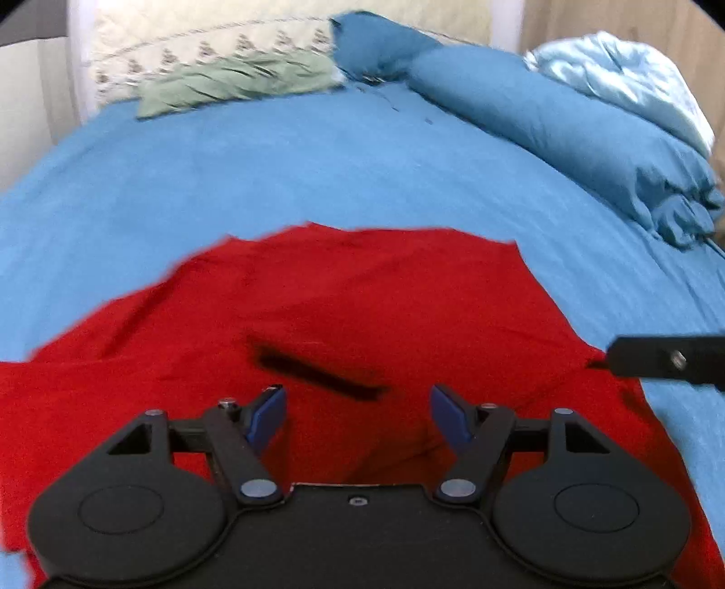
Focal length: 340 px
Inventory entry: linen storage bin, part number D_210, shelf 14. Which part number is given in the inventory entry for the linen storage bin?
The part number is D_210.

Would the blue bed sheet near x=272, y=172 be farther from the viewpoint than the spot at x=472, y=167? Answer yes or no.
No.

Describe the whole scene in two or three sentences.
A red piece of clothing or cloth is spread out on a bed covered with a blue sheet. Pillows and bunched-up blue bedding lie toward the far end of the bed. Black gripper parts are visible along the bottom of the view.

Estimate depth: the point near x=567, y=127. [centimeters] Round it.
The picture puts the point near x=567, y=127 at a depth of 44cm.

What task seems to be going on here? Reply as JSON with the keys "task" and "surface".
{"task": "handling a red cloth item, possibly to fold it", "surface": "bed"}

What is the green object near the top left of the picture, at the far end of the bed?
It looks like a green pillow.

